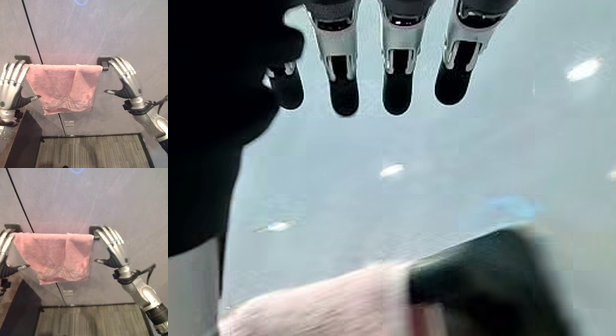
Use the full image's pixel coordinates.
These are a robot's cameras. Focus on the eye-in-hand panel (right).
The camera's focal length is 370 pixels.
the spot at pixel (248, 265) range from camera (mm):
376
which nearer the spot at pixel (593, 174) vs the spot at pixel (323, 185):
spot at pixel (593, 174)
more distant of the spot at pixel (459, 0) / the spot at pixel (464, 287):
spot at pixel (464, 287)
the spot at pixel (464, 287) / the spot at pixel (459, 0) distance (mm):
152
